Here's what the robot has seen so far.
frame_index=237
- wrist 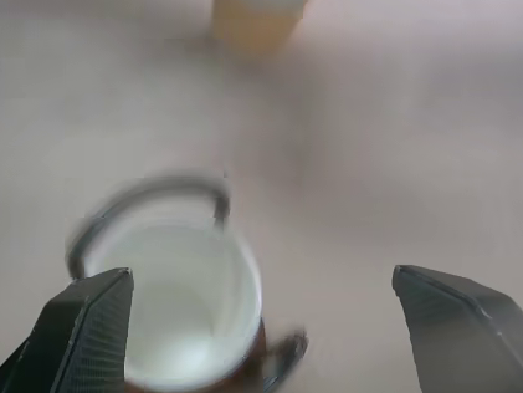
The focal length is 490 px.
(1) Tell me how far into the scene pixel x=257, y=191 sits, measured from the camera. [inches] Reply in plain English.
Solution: I'd estimate 12.8 inches.
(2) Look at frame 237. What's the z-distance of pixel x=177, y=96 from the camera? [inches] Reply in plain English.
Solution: Somewhere near 13.5 inches.
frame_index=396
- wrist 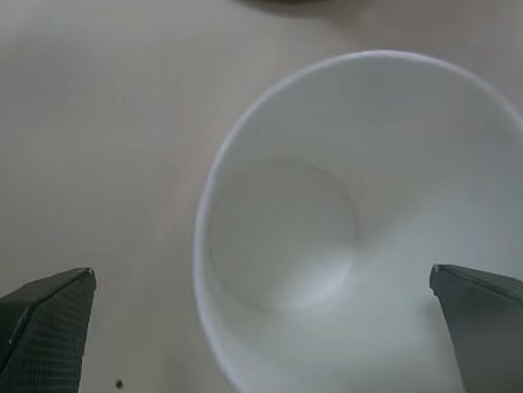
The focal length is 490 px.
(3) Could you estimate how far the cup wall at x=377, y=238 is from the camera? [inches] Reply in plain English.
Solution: It's 6.5 inches away.
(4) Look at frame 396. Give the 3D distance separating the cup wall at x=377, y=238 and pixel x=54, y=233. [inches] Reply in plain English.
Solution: Around 4.2 inches.
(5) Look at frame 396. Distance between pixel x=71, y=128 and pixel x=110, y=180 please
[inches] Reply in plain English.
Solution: 0.9 inches or so.
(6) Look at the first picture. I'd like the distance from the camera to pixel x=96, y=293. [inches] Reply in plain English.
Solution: Roughly 3.1 inches.
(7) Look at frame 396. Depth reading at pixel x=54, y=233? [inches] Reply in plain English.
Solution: Approximately 6.3 inches.
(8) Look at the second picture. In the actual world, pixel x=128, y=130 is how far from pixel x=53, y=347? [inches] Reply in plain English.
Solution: About 4.1 inches.
